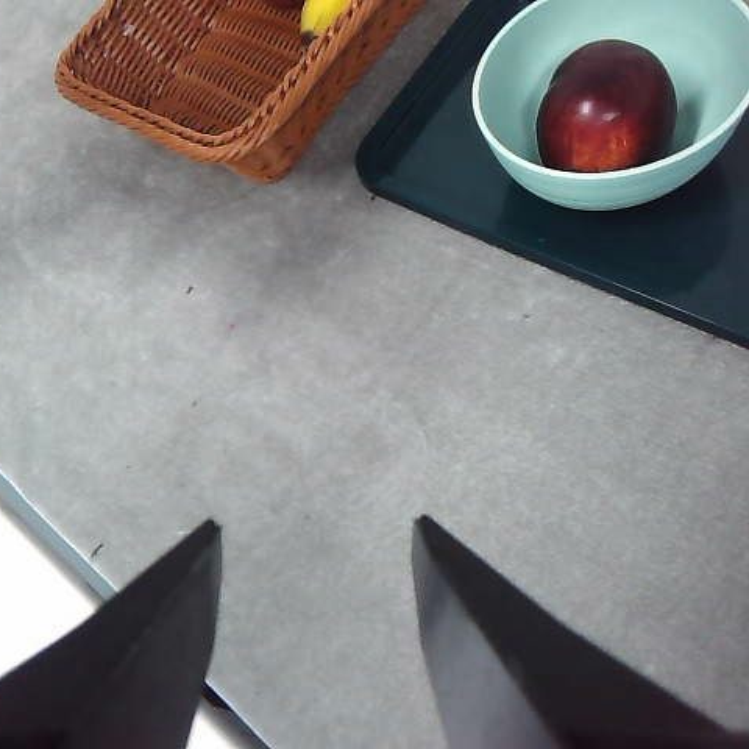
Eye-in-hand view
Check whether the basket at (216, 78) sits less than 700 millimeters away from the jaw tips. (yes/no)
yes

Up or down from the gripper's aim in the wrist cam: how far to the green bowl at (709, 42)? Measure in millimetres.
96 up

What's the remaining forward stroke to the green bowl at (709, 42)? Measure in millimetres.
247

Compute the x-y correction (end-effector frame, no approach) needed to point the gripper at the dark tray at (709, 256). Measure in millimetres.
177 to the right, 6 up

What's the horizontal offset of the green bowl at (709, 42) from the tool tip in this view? Measure in millimetres.
178 to the right

Measured only along the gripper's pointing direction, how far away from the fingertips is the dark tray at (709, 256)? Measure in millimetres.
210

